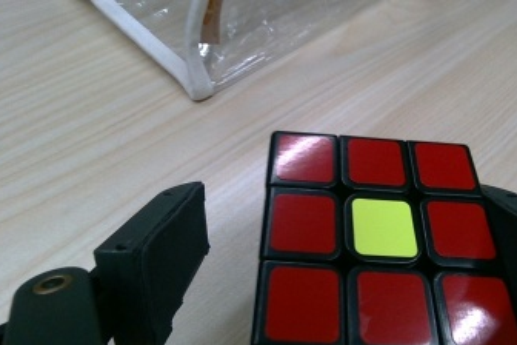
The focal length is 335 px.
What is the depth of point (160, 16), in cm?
21.1
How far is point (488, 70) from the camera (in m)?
0.207
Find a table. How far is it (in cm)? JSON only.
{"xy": [94, 154], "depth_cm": 15.3}
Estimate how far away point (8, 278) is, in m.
0.122
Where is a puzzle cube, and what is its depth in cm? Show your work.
Pixel: (382, 246)
Edge pixels: (262, 250), (497, 250)
Apparent size = 497 - 262 = 235 px
Physical size: about 5.0 cm
Distance = focal length * physical size / apparent size = 335 * 5.0 / 235 = 7.1 cm
